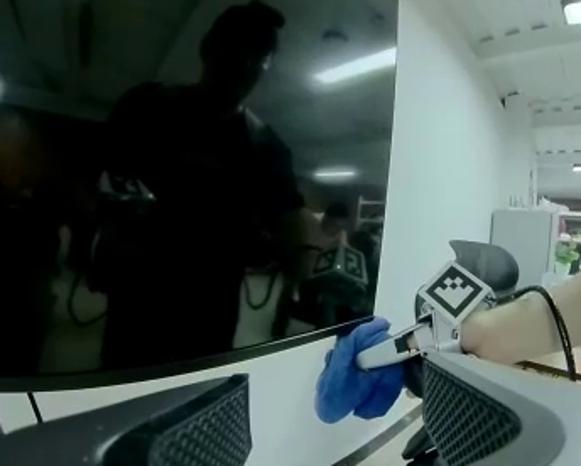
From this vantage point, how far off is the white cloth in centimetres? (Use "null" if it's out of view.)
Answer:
null
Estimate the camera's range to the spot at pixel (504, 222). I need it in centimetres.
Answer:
About 166.7 cm.
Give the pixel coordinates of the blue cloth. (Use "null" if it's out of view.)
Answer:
(357, 375)
